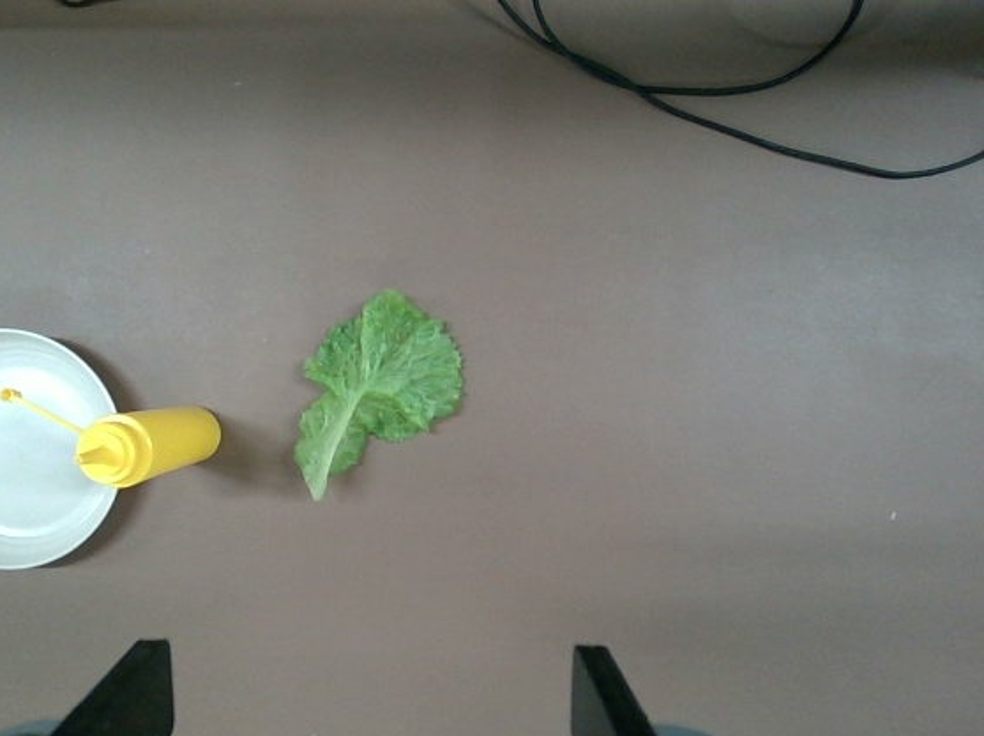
1. Moving rightward in the image from the yellow squeeze bottle at (126, 449), is the gripper heading away from or toward the leaf?
toward
2. If this image were projected onto a thin translucent screen, which side of the leaf would the yellow squeeze bottle at (126, 449) seem to be on, left or right, to someone standing beside the projector?
left
